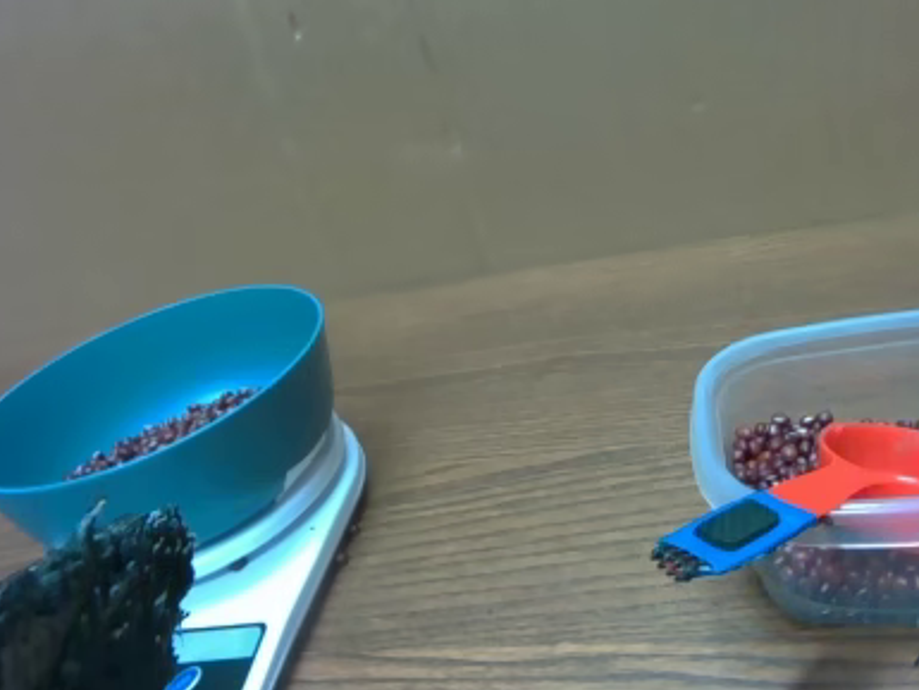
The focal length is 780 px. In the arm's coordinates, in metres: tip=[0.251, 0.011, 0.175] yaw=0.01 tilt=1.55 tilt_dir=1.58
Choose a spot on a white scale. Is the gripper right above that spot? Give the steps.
White scale: pixel (261, 571)
Where the gripper would land: below the picture
Error right in the picture ≈ -0.176 m
Error up in the picture ≈ 0.185 m
Picture right, in the arm's axes = (cos(yaw), sin(yaw)) = (cos(0.01), sin(0.01)) = (1.000, 0.010)
Picture up, in the arm's axes = (-sin(yaw), cos(yaw)) = (-0.010, 1.000)
Move = error right · picture right + error up · picture up = -0.176 · (1.000, 0.010) + 0.185 · (-0.010, 1.000) = (-0.178, 0.183) m
Goal = tip + move = (0.251, 0.011) + (-0.178, 0.183) = (0.073, 0.194) m
Distance to move = √((-0.178)² + 0.183²) = 0.255 m
Lined up (within 0.02 m)? 0.255 ≥ 0.02, so no
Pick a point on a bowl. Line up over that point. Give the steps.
Bowl: pixel (235, 337)
Where the gripper would land: below the picture
Error right in the picture ≈ -0.221 m
Error up in the picture ≈ 0.314 m
Picture right, in the arm's axes = (cos(yaw), sin(yaw)) = (cos(0.01), sin(0.01)) = (1.000, 0.010)
Picture up, in the arm's axes = (-sin(yaw), cos(yaw)) = (-0.010, 1.000)
Move = error right · picture right + error up · picture up = -0.221 · (1.000, 0.010) + 0.314 · (-0.010, 1.000) = (-0.224, 0.312) m
Goal = tip + move = (0.251, 0.011) + (-0.224, 0.312) = (0.027, 0.323) m
Distance to move = √((-0.224)² + 0.312²) = 0.384 m
Lined up before moving (within 0.02 m)? 0.384 ≥ 0.02, so no
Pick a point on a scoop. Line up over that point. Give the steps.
Scoop: pixel (882, 461)
Where the gripper would land: below the picture
Error right in the picture ≈ 0.090 m
Error up in the picture ≈ 0.155 m
Picture right, in the arm's axes = (cos(yaw), sin(yaw)) = (cos(0.01), sin(0.01)) = (1.000, 0.010)
Picture up, in the arm's axes = (-sin(yaw), cos(yaw)) = (-0.010, 1.000)
Move = error right · picture right + error up · picture up = 0.090 · (1.000, 0.010) + 0.155 · (-0.010, 1.000) = (0.088, 0.156) m
Goal = tip + move = (0.251, 0.011) + (0.088, 0.156) = (0.339, 0.167) m
Distance to move = √(0.088² + 0.156²) = 0.179 m
Lined up before moving (within 0.02 m)? 0.179 ≥ 0.02, so no
